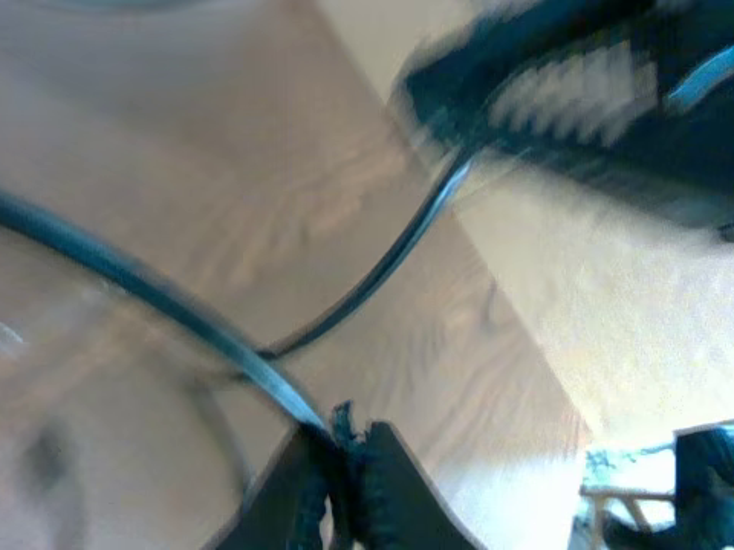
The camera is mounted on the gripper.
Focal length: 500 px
[INFO] deeper object, the point at (138, 66) vs the point at (28, 446): the point at (138, 66)
[INFO] the point at (130, 136) distance to camera: 368 mm
[INFO] depth to the point at (401, 124): 688 mm
